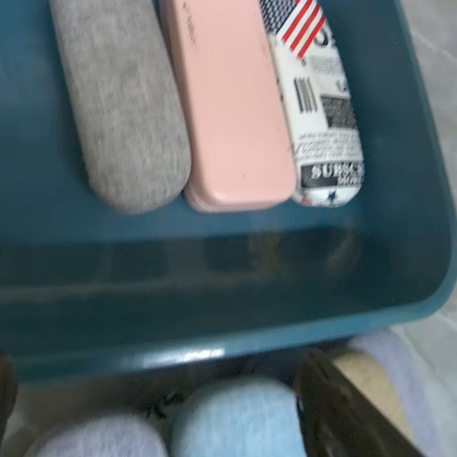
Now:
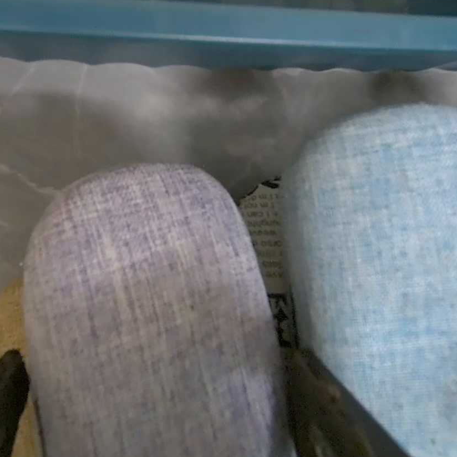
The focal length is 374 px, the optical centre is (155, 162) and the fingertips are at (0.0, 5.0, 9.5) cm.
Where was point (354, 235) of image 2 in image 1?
out of view
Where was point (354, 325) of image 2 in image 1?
out of view
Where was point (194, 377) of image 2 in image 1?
out of view
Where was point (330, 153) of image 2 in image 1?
[202, 426]
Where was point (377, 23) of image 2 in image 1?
[238, 338]
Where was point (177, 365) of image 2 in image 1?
out of view
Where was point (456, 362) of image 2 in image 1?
out of view
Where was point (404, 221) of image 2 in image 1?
out of view
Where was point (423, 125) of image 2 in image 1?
[255, 403]
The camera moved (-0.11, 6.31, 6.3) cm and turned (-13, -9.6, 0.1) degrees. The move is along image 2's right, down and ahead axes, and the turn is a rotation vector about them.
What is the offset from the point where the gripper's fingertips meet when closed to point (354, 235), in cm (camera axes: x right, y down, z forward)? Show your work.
In image 1: out of view, so can't triangulate
Depth ≈ 8.7 cm
Right of the camera = (x − centre x) × depth / focal length = (354 − 155) × 8.7 / 374 = 4.6 cm
Down from the camera = (y − centre y) × depth / focal length = (235 − 162) × 8.7 / 374 = 1.7 cm
Offset = (right, down, depth) − fingertips = (4.6, 1.7, 8.7) − (0.0, 5.0, 9.5) = (4.6, -3.3, -0.8) cm
Between the fingers? no
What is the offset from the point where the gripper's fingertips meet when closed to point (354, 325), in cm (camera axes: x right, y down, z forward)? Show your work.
In image 1: out of view, so can't triangulate
Depth ≈ 8.6 cm
Right of the camera ≈ 4.6 cm
Down from the camera ≈ 3.5 cm
Offset = (right, down, depth) − fingertips = (4.6, 3.5, 8.6) − (0.0, 5.0, 9.5) = (4.6, -1.5, -0.9) cm
Between the fingers? maybe
